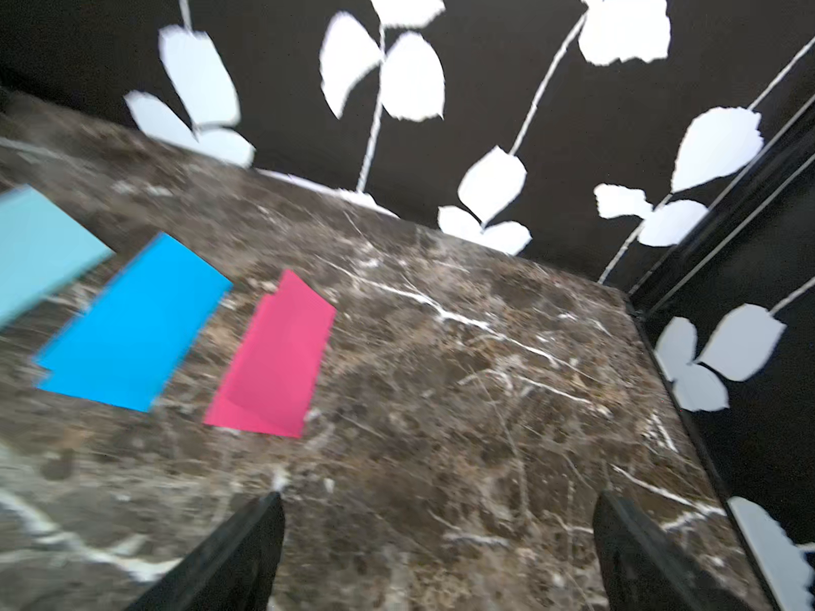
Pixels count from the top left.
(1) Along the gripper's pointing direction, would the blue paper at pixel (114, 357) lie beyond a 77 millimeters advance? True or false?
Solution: True.
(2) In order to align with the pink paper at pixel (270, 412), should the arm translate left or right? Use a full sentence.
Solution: The pink paper at pixel (270, 412) is positioned to the gripper's left.
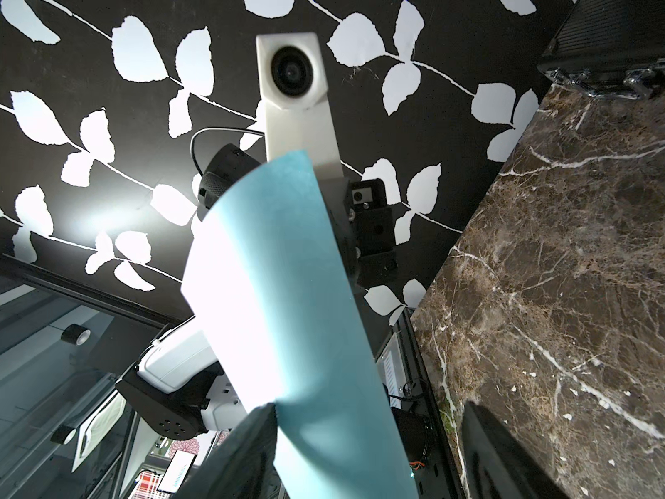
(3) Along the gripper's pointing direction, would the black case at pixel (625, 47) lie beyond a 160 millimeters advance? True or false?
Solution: True.
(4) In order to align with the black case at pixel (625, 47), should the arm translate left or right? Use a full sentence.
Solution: The black case at pixel (625, 47) is positioned to the gripper's right.
